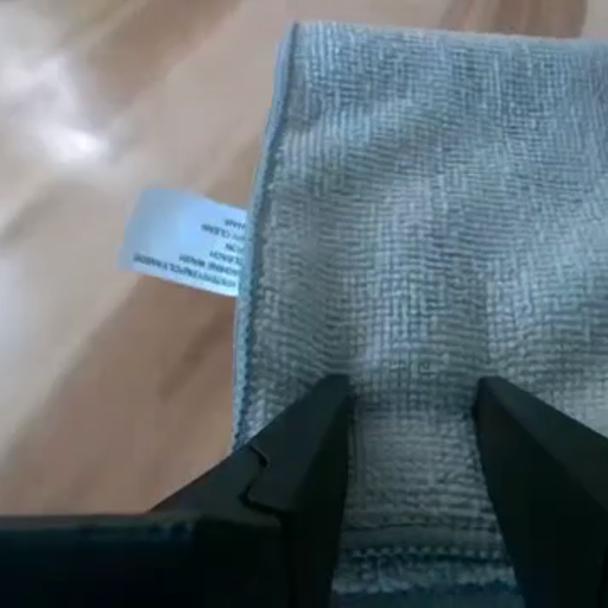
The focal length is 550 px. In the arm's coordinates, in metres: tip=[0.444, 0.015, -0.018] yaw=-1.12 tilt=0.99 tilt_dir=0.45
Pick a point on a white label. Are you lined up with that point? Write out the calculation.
White label: at (186, 245)
Spot straight below the gripper: (420, 404)
Offset right in the picture ≈ -0.052 m
Offset up in the picture ≈ 0.037 m
Picture right, in the arm's axes = (cos(yaw), sin(yaw)) = (cos(-1.12), sin(-1.12)) = (0.436, -0.900)
Picture up, in the arm's axes = (-sin(yaw), cos(yaw)) = (0.900, 0.436)
Move = offset right * picture right + offset up * picture up = -0.052 * (0.436, -0.900) + 0.037 * (0.900, 0.436) = (0.011, 0.063) m
New position = tip + move = (0.444, 0.015) + (0.011, 0.063) = (0.455, 0.078) m
Length of the move = sqrt(0.011^2 + 0.063^2) = 0.064 m
Lined up (within 0.02 m)? 0.064 >= 0.02, so no
